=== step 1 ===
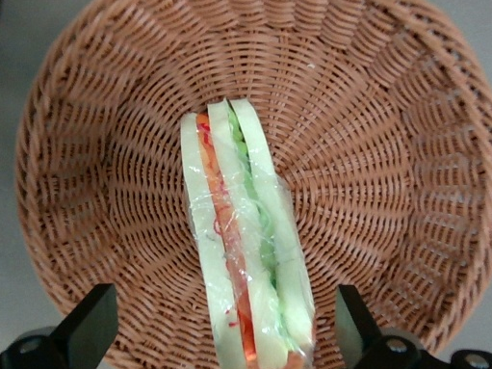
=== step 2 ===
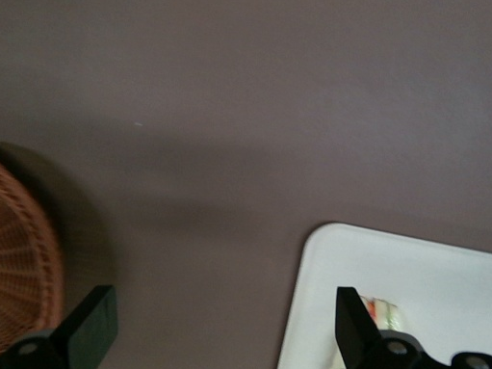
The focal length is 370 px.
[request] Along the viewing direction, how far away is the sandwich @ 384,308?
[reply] Seen from the camera, the sandwich @ 384,308 lies at a depth of 39.3 cm.
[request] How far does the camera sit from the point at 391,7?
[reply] The point at 391,7 sits 34.8 cm from the camera.
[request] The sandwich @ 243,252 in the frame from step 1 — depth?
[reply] The sandwich @ 243,252 in the frame from step 1 is at a depth of 17.9 cm.
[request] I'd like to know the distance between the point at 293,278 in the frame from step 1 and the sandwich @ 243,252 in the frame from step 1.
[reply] A string stretched from the point at 293,278 in the frame from step 1 to the sandwich @ 243,252 in the frame from step 1 would measure 2.6 cm.
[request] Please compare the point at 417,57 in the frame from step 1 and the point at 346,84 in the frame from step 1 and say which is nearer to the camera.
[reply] Of the point at 417,57 in the frame from step 1 and the point at 346,84 in the frame from step 1, the one in front from the camera's view is the point at 417,57 in the frame from step 1.
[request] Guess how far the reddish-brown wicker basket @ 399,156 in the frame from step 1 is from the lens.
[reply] From where the picture was taken, the reddish-brown wicker basket @ 399,156 in the frame from step 1 is about 24.4 cm away.
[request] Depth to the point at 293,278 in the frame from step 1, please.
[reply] Judging by eye, the point at 293,278 in the frame from step 1 is 17.3 cm from the camera.
